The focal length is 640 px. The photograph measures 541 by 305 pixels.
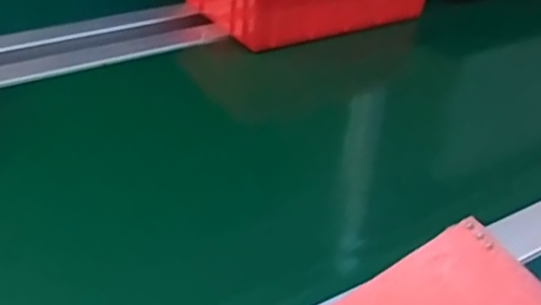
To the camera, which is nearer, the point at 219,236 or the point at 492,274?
the point at 492,274

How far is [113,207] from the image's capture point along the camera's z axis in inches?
51.24

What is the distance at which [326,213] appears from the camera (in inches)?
52.98

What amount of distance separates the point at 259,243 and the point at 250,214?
0.090m

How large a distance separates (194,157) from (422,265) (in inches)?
33.94

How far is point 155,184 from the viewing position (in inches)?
50.38

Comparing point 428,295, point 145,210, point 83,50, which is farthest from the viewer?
point 145,210

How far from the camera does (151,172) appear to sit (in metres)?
1.265

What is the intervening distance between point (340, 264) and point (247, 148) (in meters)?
0.407

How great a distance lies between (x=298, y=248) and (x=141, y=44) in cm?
73.0

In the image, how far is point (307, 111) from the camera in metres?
1.123

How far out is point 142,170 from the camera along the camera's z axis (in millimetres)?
1270

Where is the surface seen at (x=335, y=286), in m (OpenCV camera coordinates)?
(0.145, 0.302, 1.465)

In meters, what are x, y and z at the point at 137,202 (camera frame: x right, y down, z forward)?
(-0.275, 0.103, 1.303)

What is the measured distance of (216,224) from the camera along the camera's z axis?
50.78 inches

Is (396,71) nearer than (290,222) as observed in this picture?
Yes

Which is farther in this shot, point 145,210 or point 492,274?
point 145,210

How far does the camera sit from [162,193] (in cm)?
129.0

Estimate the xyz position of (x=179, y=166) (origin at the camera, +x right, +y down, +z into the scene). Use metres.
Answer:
(-0.178, 0.027, 1.238)

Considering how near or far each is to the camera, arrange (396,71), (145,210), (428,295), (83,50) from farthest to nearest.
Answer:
(145,210)
(396,71)
(83,50)
(428,295)

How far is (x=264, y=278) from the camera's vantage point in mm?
1395

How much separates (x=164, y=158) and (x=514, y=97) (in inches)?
27.53

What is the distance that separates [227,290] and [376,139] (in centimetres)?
46.0
